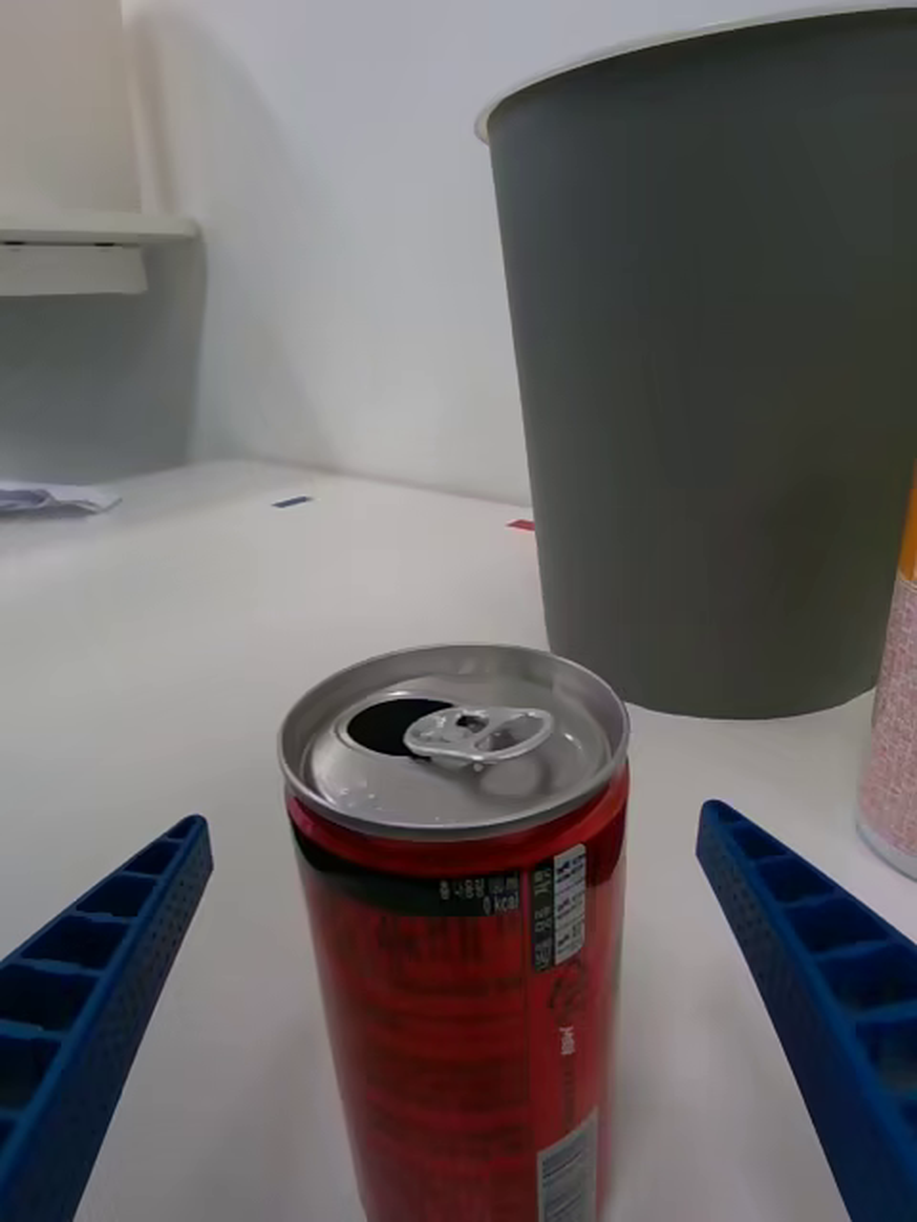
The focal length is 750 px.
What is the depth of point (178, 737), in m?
0.315
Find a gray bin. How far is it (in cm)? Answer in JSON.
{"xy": [717, 384], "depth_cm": 24.5}
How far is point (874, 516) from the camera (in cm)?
25.9
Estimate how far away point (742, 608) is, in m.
0.277
